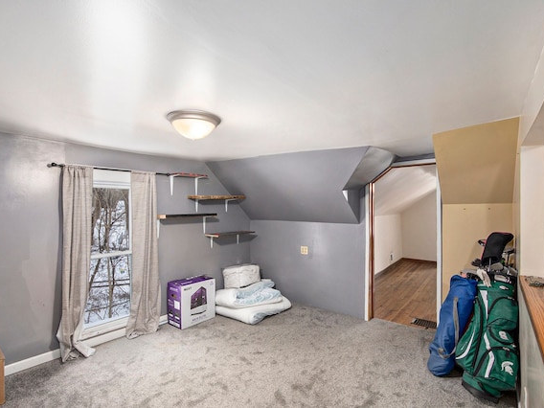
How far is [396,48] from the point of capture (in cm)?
118

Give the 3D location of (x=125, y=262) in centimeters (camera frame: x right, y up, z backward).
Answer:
(-167, -67, -348)

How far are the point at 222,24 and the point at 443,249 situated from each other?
3.19 meters

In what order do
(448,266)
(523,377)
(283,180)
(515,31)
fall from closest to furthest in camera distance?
(515,31) < (523,377) < (448,266) < (283,180)

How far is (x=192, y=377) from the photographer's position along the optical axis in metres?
2.55

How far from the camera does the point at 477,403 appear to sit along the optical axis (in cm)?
223

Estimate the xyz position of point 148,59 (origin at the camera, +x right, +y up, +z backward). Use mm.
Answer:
(-510, 597, -1261)

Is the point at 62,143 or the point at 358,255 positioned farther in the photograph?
the point at 358,255

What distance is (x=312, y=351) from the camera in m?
3.02

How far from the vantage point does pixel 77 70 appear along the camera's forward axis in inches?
53.6

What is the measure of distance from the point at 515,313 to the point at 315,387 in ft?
5.06

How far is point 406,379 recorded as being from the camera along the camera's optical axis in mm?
2538

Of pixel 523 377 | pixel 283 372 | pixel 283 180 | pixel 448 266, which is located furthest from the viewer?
pixel 283 180

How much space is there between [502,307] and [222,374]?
2210 millimetres

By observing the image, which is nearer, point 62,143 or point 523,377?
point 523,377

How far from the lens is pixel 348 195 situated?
3.67 meters

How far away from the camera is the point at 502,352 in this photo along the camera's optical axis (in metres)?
2.16

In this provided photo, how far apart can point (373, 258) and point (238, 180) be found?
2.05 m

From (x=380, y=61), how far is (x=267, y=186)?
2.82 metres

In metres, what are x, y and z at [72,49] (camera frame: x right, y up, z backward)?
(-0.78, 0.60, -1.18)

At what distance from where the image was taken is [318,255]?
13.9 ft

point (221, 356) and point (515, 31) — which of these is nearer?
point (515, 31)

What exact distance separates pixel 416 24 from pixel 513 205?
8.49 feet
